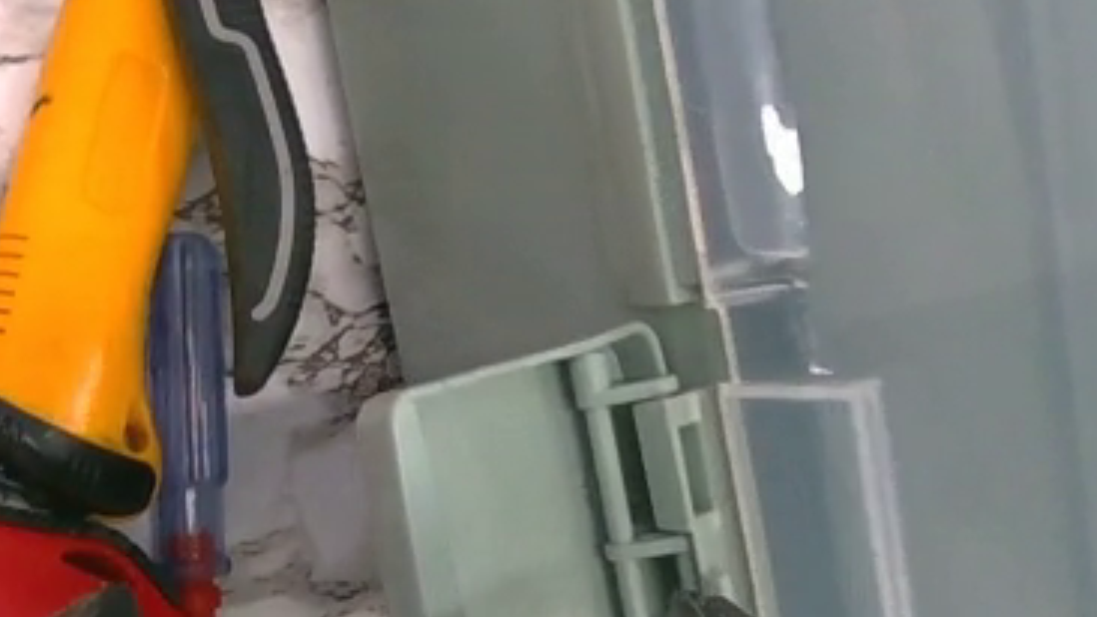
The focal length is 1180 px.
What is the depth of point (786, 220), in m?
0.187
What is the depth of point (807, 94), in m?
0.187
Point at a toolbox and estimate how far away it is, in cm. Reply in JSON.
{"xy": [879, 139], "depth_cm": 18.3}
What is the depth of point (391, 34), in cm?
24.4
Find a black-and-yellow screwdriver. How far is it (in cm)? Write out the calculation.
Position in the image: (160, 49)
Opposite edges: (34, 108), (306, 168)
Apparent span = √((306 − 34)² + (168 − 108)²) = 279 px
True span ≈ 5.1 cm
Depth = focal length × true span / apparent span = 1180 × 5.1 / 279 = 21.6 cm
